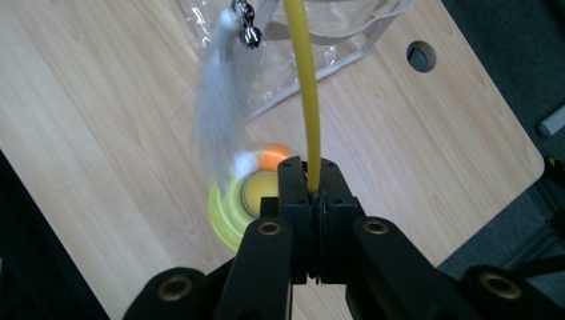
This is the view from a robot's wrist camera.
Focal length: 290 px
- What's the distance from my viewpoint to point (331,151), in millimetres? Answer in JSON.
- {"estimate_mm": 379}
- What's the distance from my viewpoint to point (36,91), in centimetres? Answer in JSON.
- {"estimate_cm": 32.2}
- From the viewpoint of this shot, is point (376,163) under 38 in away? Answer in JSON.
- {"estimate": true}
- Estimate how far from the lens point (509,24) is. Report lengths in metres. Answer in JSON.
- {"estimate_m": 1.325}
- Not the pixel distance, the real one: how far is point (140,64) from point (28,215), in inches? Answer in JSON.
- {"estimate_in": 8.8}
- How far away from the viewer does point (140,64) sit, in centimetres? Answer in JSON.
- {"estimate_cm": 34.6}
